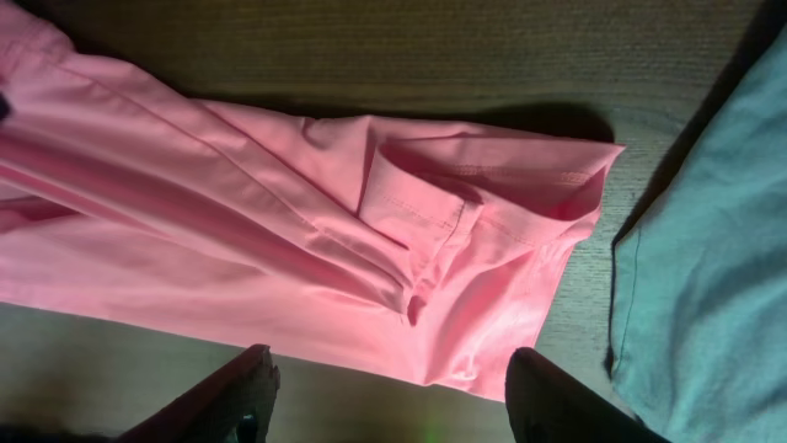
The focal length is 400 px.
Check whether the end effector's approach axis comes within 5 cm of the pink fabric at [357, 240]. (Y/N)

Y

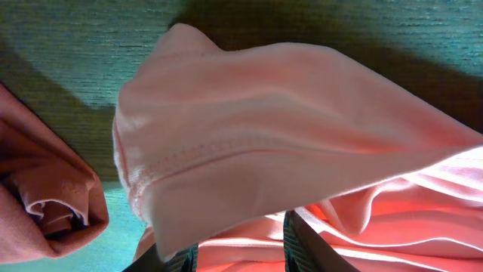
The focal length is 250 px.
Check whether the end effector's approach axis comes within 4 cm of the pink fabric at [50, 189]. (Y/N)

N

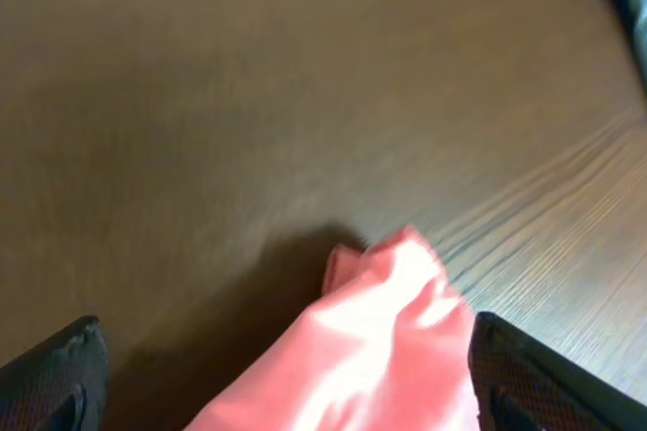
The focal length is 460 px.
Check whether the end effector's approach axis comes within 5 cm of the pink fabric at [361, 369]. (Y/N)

N

